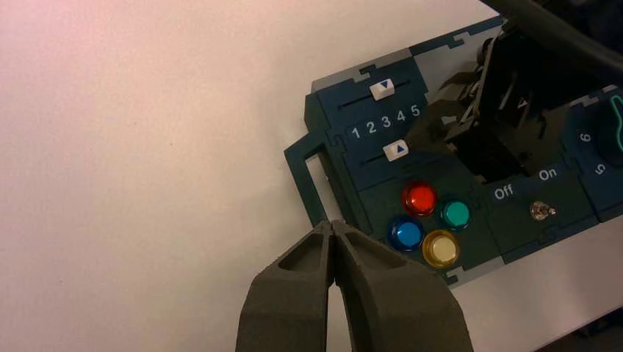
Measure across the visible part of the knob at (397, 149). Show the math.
Physical span ≈ 2.1 cm
Edge pixels: (385, 155), (407, 145)
Span in pixels = √((407 - 385)² + (155 - 145)²) = 24 px
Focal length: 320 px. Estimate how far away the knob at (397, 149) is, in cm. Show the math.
Depth = focal length · physical span / span in pixels = 320 · 2.1 / 24 = 28.0 cm
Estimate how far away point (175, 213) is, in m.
0.363
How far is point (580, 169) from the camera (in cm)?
29.8
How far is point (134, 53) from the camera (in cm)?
38.3
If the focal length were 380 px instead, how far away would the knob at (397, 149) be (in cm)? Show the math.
Depth = focal length · physical span / span in pixels = 380 · 2.1 / 24 = 33.2 cm
